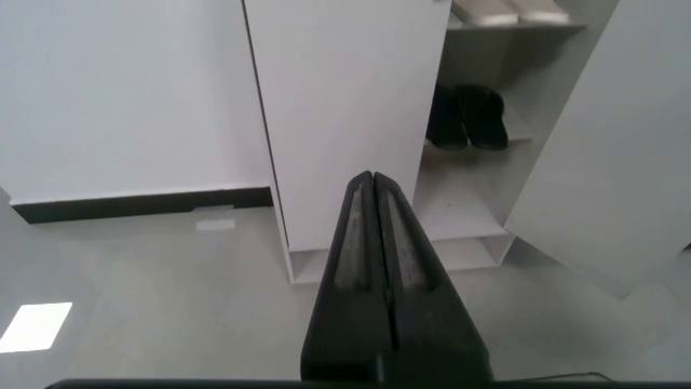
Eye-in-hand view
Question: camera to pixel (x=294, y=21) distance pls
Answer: 40.0 centimetres.

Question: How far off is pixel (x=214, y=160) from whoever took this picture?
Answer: 86.8 centimetres.

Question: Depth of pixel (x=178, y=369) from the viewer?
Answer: 69.6 centimetres.

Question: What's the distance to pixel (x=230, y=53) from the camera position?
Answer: 69.1 centimetres.

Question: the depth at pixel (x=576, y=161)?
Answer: 57.8 centimetres.

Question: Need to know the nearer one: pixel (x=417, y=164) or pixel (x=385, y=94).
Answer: Pixel (x=385, y=94).

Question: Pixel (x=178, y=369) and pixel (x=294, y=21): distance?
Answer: 67.0 centimetres.

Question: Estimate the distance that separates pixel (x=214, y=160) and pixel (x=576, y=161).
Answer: 75.5 centimetres.

